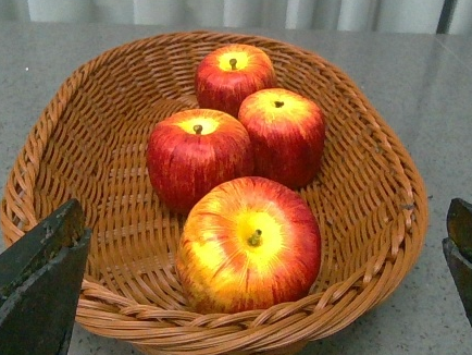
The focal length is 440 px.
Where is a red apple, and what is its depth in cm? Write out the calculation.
Location: (235, 70)
Edges: (199, 103), (264, 52)
Apparent size = √((264 − 199)² + (103 − 52)²) = 83 px
Real size ≈ 7.1 cm
Distance from the camera = focal length × real size / apparent size = 440 × 7.1 / 83 = 37.6 cm
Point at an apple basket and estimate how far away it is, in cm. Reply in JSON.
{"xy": [83, 151], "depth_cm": 32.3}
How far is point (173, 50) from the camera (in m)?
0.44
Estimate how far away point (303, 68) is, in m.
0.41
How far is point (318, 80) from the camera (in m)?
0.39
